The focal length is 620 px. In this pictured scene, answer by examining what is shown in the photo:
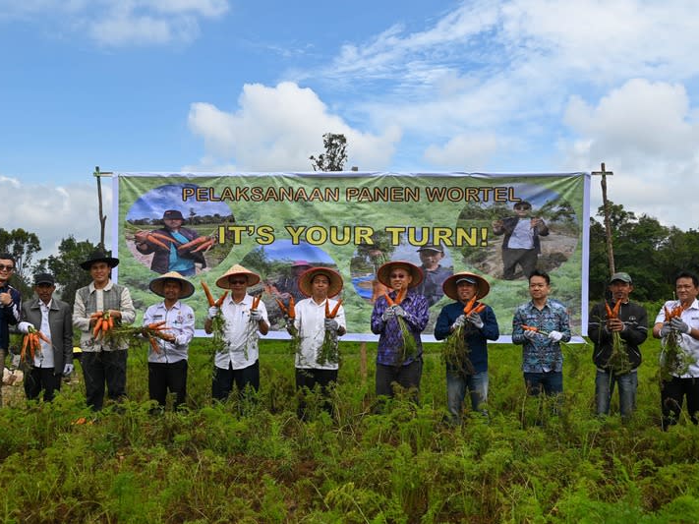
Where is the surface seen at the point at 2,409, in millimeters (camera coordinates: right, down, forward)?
(-2981, 1267, 5263)

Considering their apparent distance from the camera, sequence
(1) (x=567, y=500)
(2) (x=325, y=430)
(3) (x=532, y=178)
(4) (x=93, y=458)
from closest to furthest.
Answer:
(1) (x=567, y=500) < (4) (x=93, y=458) < (2) (x=325, y=430) < (3) (x=532, y=178)

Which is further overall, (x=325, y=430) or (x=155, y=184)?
(x=155, y=184)

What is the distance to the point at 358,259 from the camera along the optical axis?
27.2ft

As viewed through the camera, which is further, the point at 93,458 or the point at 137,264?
the point at 137,264

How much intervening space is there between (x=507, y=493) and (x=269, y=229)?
16.9 feet

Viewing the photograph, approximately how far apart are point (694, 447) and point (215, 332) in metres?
4.28

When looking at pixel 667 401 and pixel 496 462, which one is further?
pixel 667 401

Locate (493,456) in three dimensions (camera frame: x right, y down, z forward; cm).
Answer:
(98, 133, 426)

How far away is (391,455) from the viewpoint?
4.58m

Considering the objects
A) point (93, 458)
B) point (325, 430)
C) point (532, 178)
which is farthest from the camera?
point (532, 178)

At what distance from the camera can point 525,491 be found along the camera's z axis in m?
4.08

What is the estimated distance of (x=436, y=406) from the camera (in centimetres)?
671

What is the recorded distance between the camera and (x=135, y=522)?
3.69 meters

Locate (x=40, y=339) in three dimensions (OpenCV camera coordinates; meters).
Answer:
(-3.08, 0.77, 6.11)

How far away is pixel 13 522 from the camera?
366cm

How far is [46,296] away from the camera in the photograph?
20.6 ft

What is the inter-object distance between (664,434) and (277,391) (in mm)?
3763

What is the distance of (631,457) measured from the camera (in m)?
4.94

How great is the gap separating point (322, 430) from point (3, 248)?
41.4 m

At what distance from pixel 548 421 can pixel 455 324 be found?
115cm

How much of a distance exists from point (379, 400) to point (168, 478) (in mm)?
2212

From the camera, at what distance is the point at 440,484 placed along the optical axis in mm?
4345
